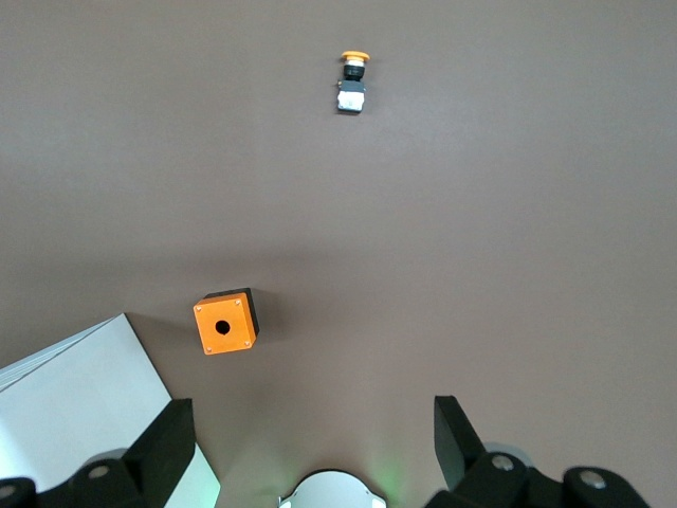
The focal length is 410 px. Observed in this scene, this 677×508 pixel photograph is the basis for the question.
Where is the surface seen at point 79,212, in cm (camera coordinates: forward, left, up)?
(62.4, 40.1, 6.7)

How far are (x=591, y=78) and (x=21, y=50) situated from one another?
81.6cm

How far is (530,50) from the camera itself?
22.67 inches

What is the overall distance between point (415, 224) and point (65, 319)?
58.1 centimetres

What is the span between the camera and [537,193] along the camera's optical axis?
2.016 ft

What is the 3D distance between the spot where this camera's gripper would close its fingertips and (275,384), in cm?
54.5

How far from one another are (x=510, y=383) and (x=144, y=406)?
0.576 meters

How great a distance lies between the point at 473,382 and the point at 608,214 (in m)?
0.337

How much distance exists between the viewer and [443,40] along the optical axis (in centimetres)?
57.4

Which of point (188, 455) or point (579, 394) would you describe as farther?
point (579, 394)

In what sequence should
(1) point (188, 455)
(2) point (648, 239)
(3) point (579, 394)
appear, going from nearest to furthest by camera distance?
1. (1) point (188, 455)
2. (2) point (648, 239)
3. (3) point (579, 394)

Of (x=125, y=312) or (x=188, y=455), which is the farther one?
(x=125, y=312)

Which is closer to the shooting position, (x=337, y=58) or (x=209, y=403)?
(x=337, y=58)

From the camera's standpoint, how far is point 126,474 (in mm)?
104

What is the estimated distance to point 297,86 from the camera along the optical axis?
1.928 feet

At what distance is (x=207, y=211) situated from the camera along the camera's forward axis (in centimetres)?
62.3

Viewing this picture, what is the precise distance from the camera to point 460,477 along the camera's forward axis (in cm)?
11.6

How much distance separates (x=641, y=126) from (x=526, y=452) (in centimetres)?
55.3

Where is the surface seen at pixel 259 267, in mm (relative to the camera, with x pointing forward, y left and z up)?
(639, 127, -18)

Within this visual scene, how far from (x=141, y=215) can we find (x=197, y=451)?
40.2 centimetres

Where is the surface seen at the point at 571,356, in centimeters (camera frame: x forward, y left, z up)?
(66.5, -37.8, -16.5)

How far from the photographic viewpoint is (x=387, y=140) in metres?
0.602

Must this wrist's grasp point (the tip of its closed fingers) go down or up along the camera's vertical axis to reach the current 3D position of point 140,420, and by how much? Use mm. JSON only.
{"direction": "down", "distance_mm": 175}

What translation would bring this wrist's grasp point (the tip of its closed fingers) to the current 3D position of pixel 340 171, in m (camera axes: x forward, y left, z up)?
(0.447, -0.010, 0.184)

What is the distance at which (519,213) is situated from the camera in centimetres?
62.1

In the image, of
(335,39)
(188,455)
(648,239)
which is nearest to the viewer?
(188,455)

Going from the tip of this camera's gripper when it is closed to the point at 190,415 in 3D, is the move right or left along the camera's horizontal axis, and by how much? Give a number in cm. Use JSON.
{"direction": "left", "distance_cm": 4.6}
